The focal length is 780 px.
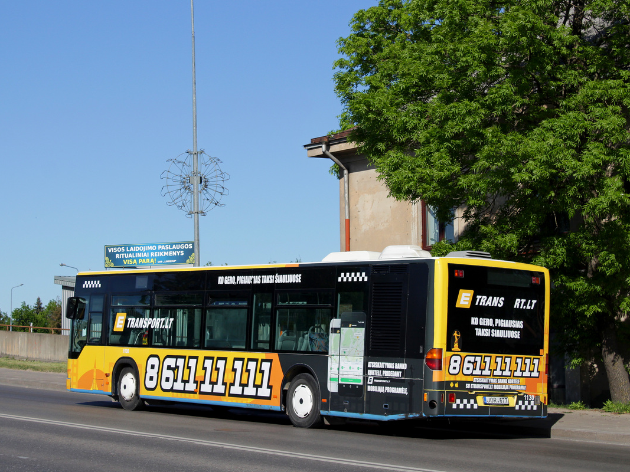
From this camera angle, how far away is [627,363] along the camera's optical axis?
1819 cm

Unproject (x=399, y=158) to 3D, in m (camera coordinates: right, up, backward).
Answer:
(1.76, 1.62, -16.29)

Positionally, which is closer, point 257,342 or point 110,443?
point 110,443

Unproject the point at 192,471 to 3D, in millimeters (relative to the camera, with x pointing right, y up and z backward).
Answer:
(-1352, -2602, -8615)

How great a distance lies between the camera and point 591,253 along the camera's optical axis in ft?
49.1

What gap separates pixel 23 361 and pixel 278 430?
2636cm

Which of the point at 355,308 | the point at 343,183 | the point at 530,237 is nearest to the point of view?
the point at 355,308

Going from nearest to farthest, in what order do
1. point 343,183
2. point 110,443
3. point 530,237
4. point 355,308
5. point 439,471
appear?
point 439,471 < point 110,443 < point 355,308 < point 530,237 < point 343,183

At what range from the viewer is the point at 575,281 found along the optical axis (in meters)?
15.3

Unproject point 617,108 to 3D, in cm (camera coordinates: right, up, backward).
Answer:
(561, 237, -1449)

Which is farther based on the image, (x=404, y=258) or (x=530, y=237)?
(x=530, y=237)

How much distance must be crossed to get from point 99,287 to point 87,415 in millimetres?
3448

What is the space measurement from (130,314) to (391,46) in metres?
8.68

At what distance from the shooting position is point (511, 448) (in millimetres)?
11333

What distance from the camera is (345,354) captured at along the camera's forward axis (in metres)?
12.9

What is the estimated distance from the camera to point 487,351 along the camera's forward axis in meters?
12.3

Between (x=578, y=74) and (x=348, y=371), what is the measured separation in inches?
303

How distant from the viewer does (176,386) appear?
51.2ft

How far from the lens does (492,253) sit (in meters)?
16.0

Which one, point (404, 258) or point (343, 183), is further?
point (343, 183)

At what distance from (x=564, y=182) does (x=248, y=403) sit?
23.7ft

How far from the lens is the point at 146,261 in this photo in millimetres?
31420

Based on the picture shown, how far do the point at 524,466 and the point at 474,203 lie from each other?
22.5 ft
